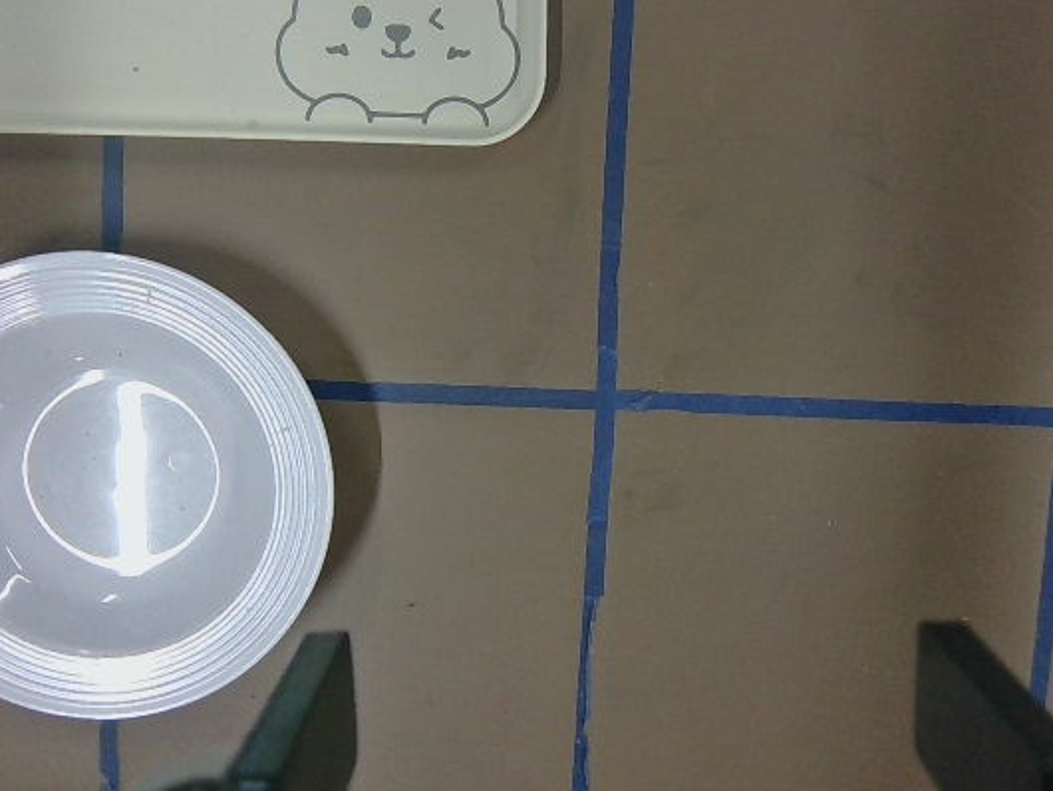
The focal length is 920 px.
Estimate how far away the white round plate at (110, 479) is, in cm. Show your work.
True span: about 22.5 cm
Edges: (127, 257), (127, 718)
Span in the image = 718 - 257 = 461 px
Depth = focal length * true span / span in the image = 920 * 22.5 / 461 = 44.9 cm
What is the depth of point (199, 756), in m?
0.48
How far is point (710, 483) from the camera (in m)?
0.47
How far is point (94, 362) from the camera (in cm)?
44.5
